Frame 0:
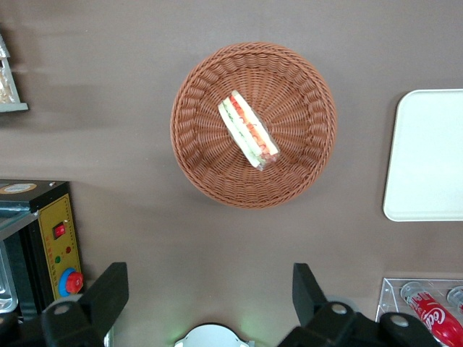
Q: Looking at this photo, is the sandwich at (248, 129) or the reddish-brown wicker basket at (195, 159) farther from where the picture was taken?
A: the reddish-brown wicker basket
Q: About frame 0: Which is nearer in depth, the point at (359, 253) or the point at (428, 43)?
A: the point at (428, 43)
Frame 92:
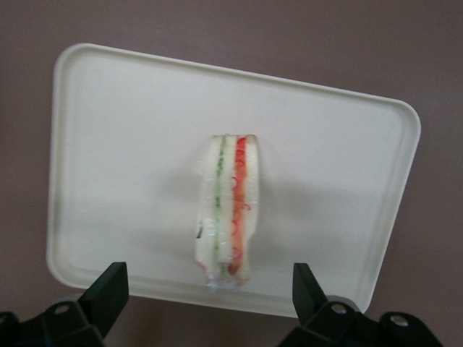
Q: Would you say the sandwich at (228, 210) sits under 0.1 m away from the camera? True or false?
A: false
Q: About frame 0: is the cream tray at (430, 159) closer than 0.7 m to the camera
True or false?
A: true
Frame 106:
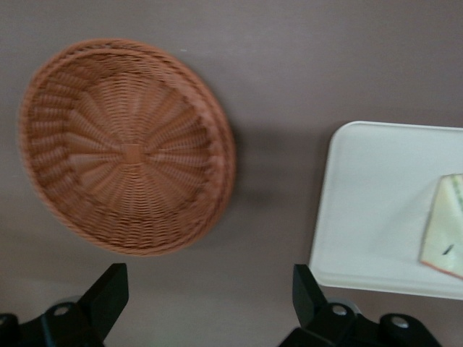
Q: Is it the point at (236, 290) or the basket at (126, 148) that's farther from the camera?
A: the point at (236, 290)
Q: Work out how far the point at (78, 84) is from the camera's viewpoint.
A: approximately 0.368 m
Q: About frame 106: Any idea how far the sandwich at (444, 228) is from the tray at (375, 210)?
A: approximately 0.105 m
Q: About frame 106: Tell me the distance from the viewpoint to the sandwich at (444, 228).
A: approximately 0.412 m
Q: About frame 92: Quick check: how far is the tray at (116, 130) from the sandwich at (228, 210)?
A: approximately 0.150 m
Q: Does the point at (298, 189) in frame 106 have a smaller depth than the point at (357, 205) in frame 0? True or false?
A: true
